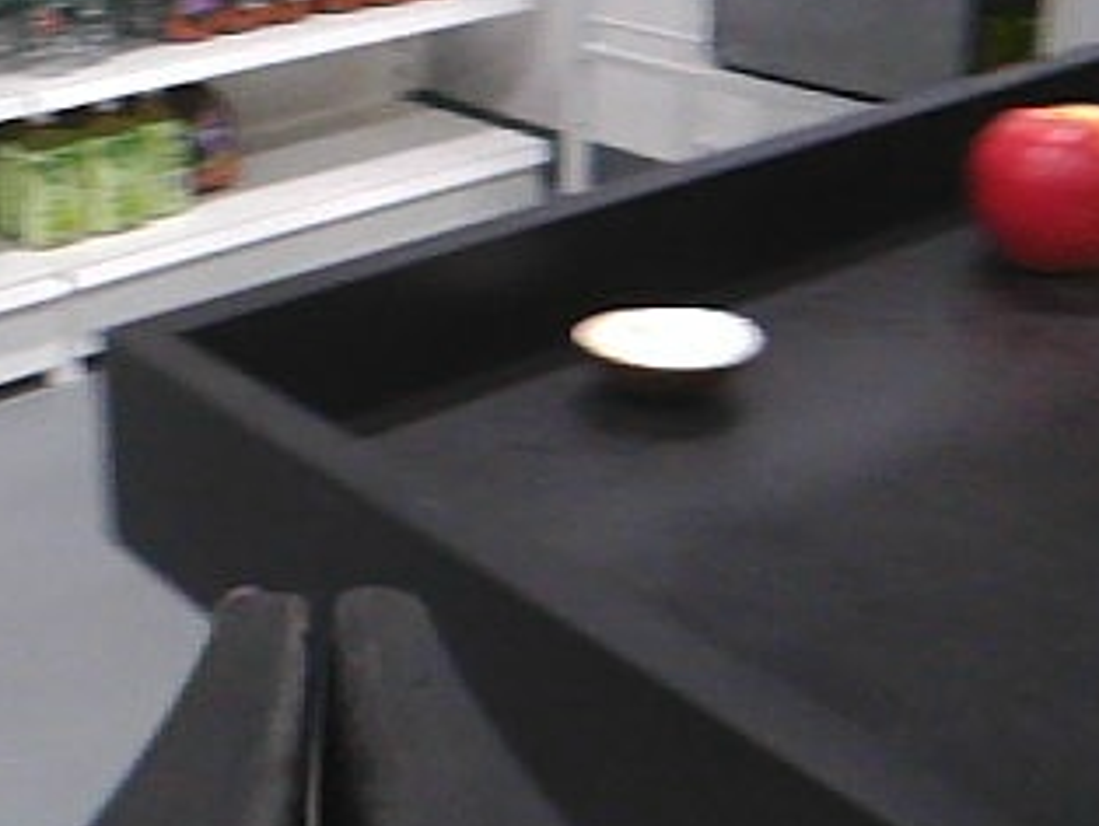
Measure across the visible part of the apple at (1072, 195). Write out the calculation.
True size ≈ 8.6 cm
Opposite edges: (1072, 103), (1072, 271)
Size in the image = 271 − 103 = 168 px
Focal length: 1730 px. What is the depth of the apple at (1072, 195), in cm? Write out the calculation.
Distance from the camera = focal length × true size ÷ size in the image = 1730 × 8.6 ÷ 168 = 88.6 cm
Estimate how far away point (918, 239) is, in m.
0.96
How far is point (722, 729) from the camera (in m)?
0.46
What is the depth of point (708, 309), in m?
0.88
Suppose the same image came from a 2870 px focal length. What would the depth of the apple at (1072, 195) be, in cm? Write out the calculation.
Distance from the camera = focal length × true size ÷ size in the image = 2870 × 8.6 ÷ 168 = 146.9 cm
